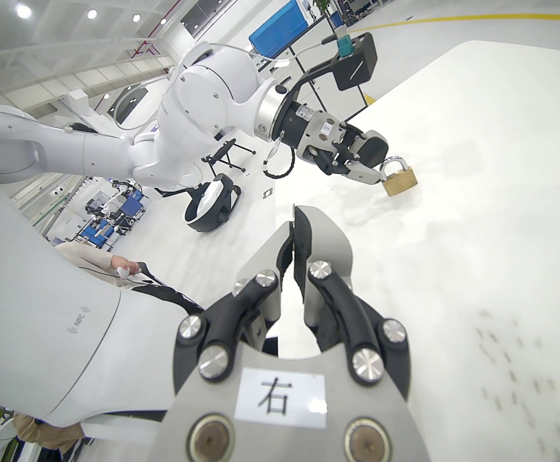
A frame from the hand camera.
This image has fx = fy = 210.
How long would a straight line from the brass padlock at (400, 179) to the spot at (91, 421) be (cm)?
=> The actual distance between the brass padlock at (400, 179) and the spot at (91, 421) is close to 58.0 cm.
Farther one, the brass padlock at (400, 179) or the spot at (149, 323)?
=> Between the brass padlock at (400, 179) and the spot at (149, 323), the greater distance from the camera belongs to the spot at (149, 323).
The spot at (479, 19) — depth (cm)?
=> The depth of the spot at (479, 19) is 181.7 cm.
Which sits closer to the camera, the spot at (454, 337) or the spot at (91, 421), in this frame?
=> Of the spot at (454, 337) and the spot at (91, 421), the shallower in depth is the spot at (454, 337).
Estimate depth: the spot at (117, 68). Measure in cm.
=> Relative to the camera, the spot at (117, 68) sits at a depth of 430.1 cm.
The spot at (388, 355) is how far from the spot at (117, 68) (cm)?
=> The spot at (117, 68) and the spot at (388, 355) are 659.0 cm apart.
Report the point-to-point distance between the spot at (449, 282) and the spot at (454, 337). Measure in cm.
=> The estimated distance from the spot at (454, 337) to the spot at (449, 282) is 5.3 cm.
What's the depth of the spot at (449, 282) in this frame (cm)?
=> From where the picture was taken, the spot at (449, 282) is about 20.5 cm away.
